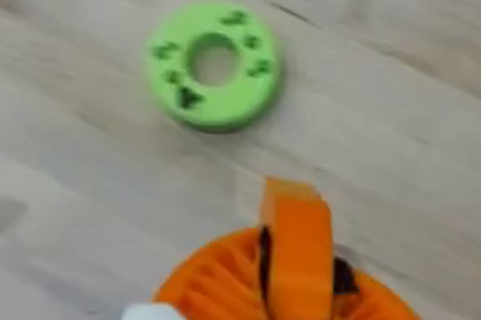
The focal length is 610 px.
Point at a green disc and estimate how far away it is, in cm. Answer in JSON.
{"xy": [218, 108], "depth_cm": 39.8}
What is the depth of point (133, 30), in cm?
43.1
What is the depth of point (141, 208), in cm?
40.9
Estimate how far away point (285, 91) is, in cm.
41.8
